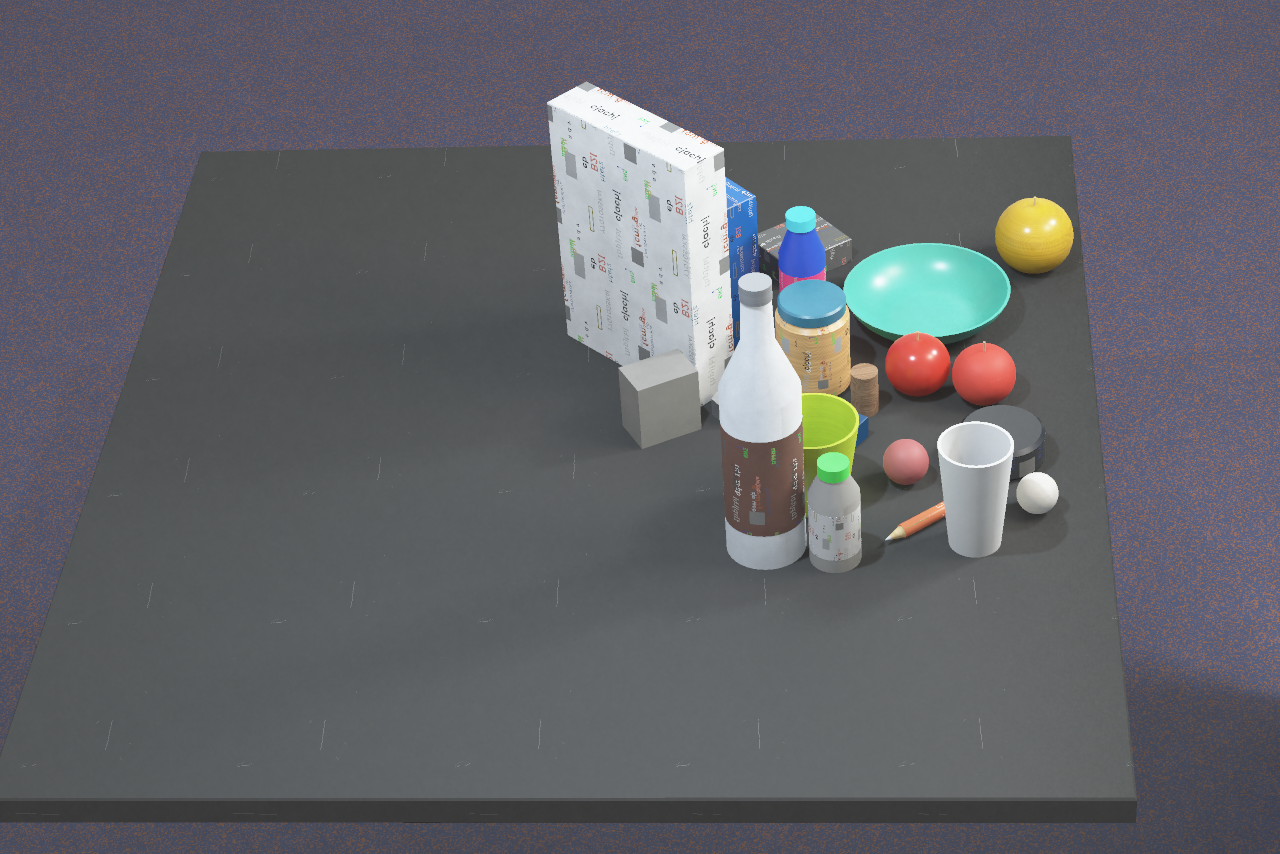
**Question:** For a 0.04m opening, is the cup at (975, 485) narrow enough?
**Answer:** no

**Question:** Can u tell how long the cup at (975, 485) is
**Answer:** 0.13m

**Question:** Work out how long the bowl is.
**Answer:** 0.17m

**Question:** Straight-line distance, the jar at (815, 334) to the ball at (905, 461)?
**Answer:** 0.17m

